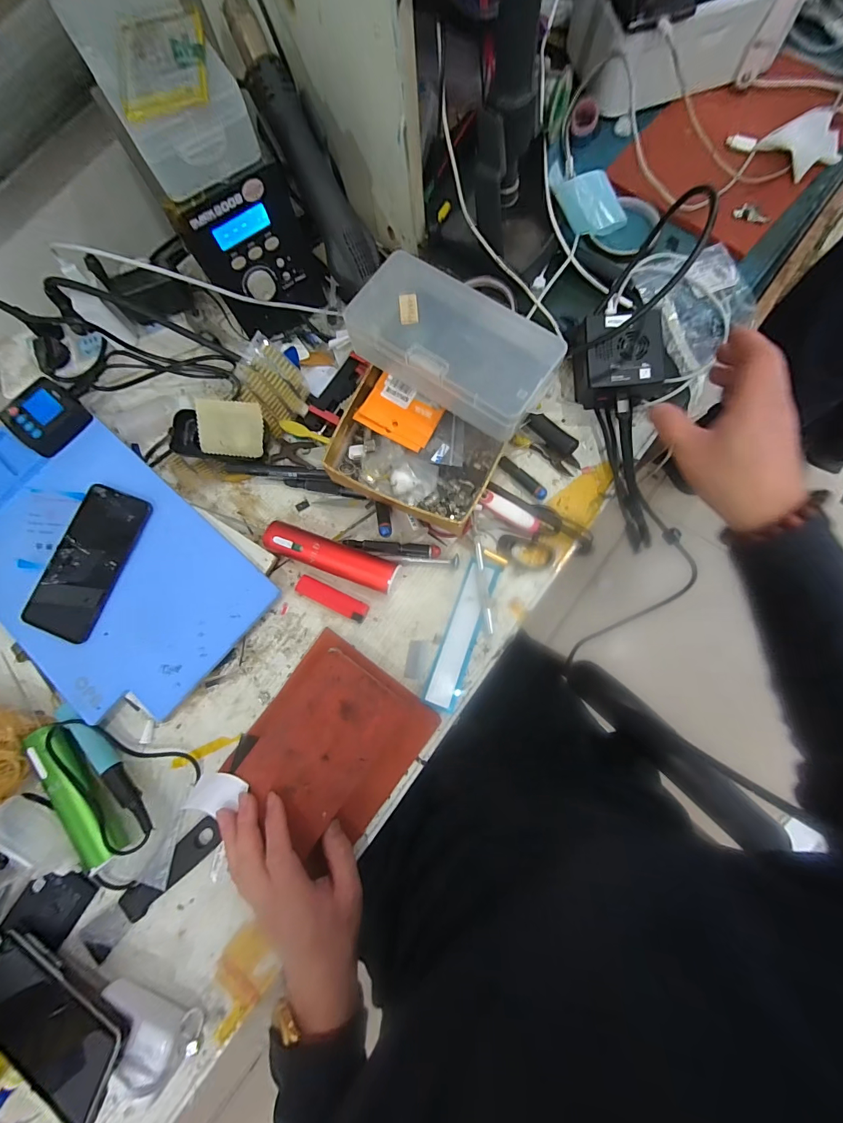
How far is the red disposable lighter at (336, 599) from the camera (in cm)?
43.0
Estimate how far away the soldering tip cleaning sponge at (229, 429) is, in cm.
45.5
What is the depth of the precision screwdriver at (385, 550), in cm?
43.0
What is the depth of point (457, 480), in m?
0.38
